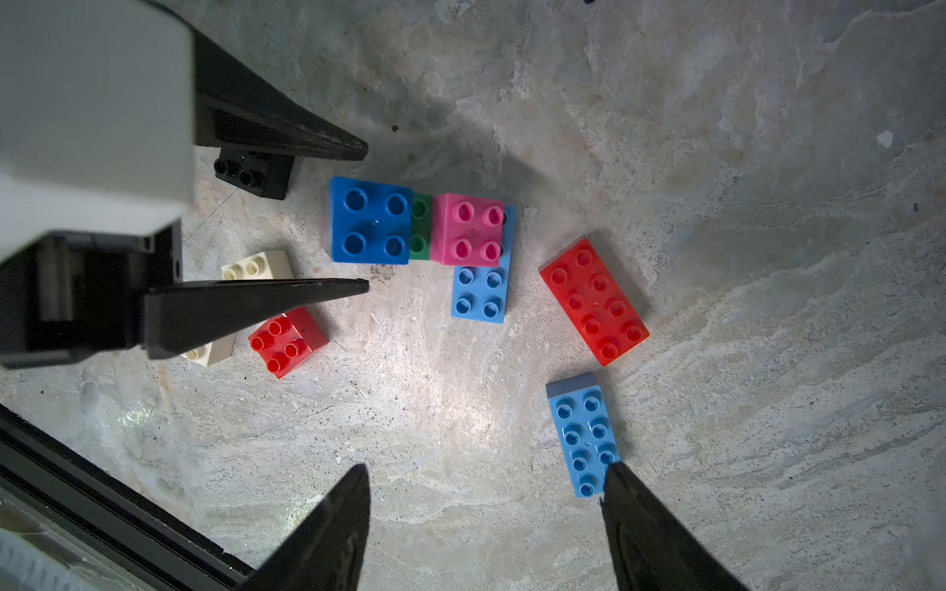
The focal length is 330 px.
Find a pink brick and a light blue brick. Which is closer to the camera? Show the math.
Pink brick: pixel (468, 218), depth: about 16.4 cm
Light blue brick: pixel (576, 401), depth: about 19.3 cm
Depths: 16.4 < 19.3
Answer: pink brick
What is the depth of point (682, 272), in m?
0.196
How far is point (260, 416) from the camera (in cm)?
23.9
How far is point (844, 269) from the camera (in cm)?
18.7
